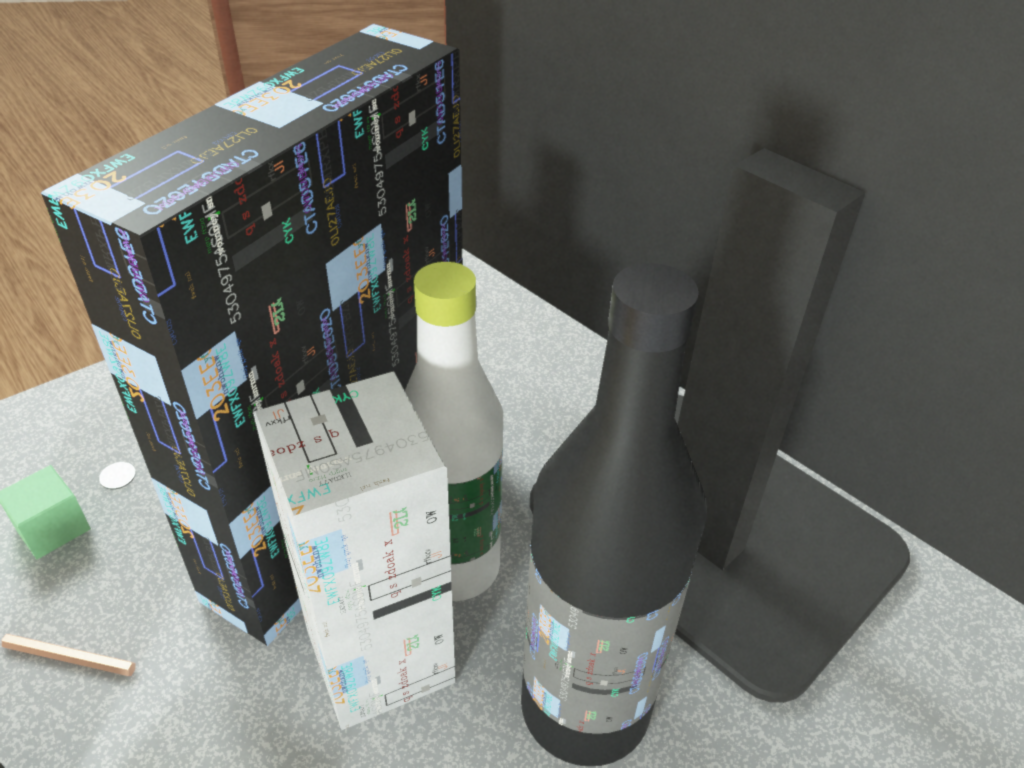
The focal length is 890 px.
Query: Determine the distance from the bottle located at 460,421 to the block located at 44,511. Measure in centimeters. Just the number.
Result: 29.5
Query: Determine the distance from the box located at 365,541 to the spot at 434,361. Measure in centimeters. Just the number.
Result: 9.8
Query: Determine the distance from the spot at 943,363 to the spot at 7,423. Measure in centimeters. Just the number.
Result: 63.7
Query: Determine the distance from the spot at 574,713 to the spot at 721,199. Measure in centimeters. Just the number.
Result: 27.7
